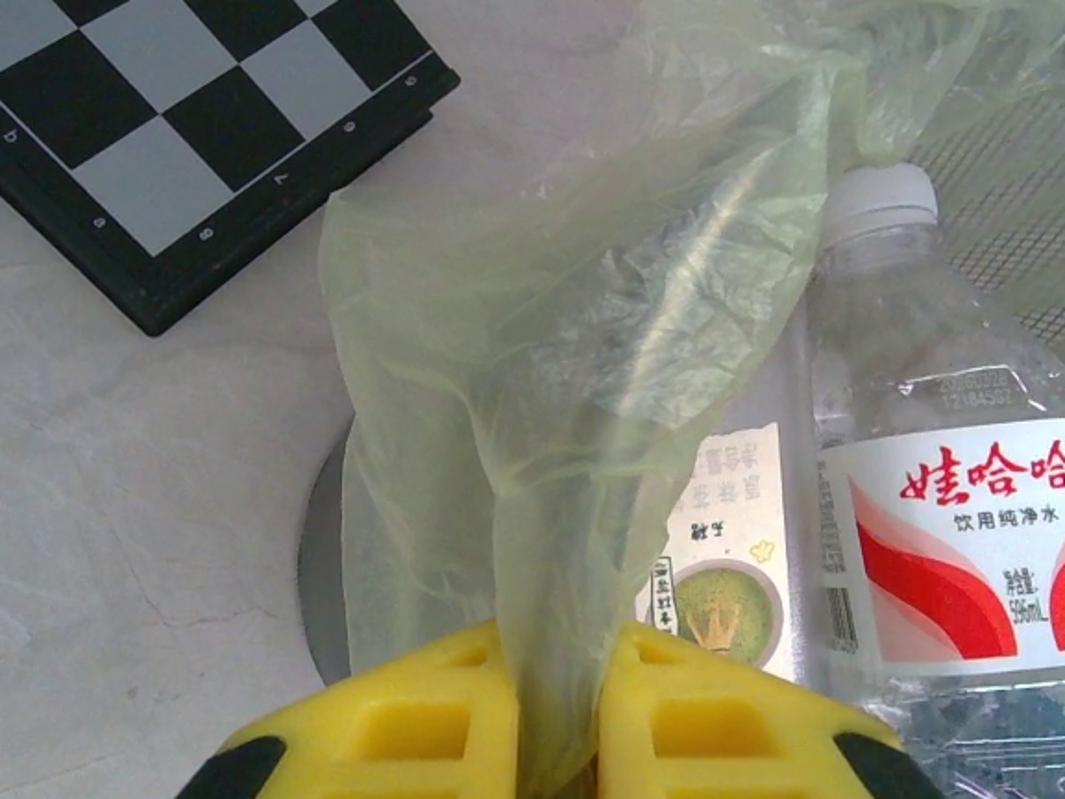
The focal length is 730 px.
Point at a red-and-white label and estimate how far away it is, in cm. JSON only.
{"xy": [973, 552], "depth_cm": 14.5}
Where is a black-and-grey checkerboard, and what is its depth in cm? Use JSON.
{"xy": [176, 93], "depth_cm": 28.7}
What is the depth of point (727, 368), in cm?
8.7
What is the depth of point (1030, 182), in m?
0.192
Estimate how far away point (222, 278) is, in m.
0.319
